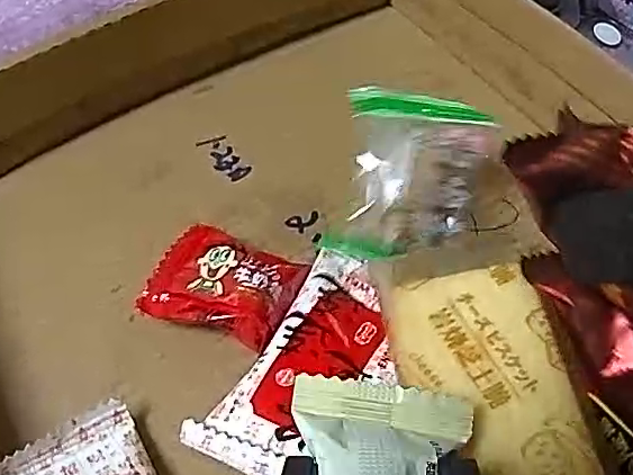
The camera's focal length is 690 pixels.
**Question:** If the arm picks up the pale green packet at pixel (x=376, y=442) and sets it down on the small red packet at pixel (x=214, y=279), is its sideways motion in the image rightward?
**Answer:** no

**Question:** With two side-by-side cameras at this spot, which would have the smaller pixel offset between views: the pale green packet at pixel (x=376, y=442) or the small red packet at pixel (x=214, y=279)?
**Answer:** the small red packet

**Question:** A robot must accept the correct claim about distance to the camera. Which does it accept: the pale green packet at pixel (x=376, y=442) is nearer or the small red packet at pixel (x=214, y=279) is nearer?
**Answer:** the pale green packet is nearer

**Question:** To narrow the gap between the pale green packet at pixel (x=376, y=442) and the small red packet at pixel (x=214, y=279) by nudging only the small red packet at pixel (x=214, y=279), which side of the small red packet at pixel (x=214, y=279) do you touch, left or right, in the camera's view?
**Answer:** left

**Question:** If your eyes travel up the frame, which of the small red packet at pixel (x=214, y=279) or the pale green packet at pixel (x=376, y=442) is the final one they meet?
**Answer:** the small red packet

